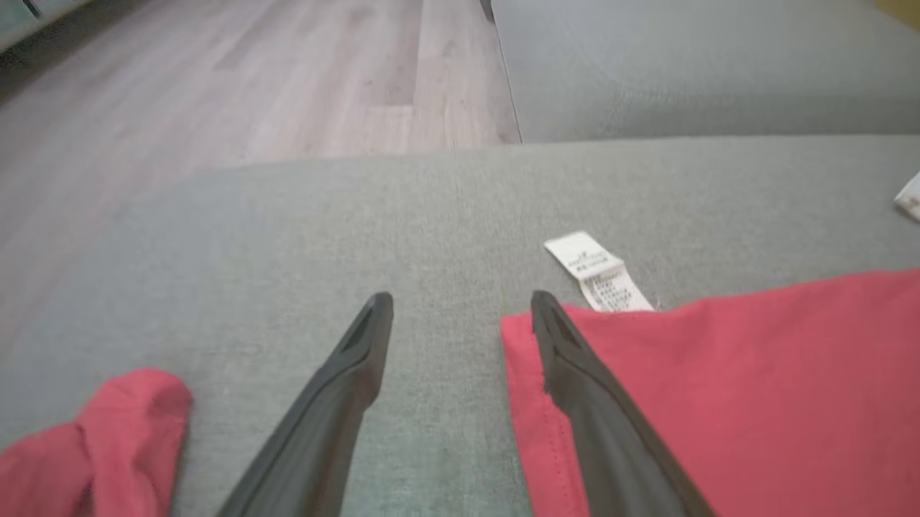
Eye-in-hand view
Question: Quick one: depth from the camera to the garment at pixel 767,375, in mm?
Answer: I'd say 148 mm.

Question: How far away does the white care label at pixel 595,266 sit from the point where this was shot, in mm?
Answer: Roughly 190 mm from the viewpoint.

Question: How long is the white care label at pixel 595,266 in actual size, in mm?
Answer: I'd say 54 mm.

